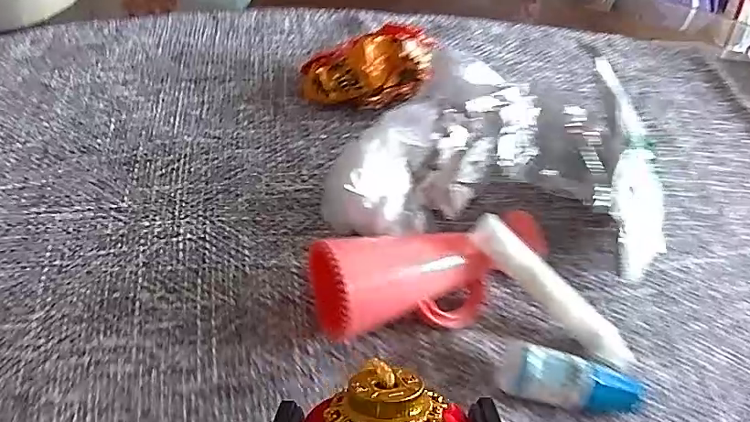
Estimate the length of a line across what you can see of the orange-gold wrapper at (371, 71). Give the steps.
Physical size: about 7.3 cm
Endpoints: (304, 99), (435, 46)
Size in pixels = sqrt((435 - 304)^2 + (99 - 46)^2) = 141 px
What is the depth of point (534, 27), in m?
0.391
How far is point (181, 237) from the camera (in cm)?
22.4
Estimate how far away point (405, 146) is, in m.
0.220
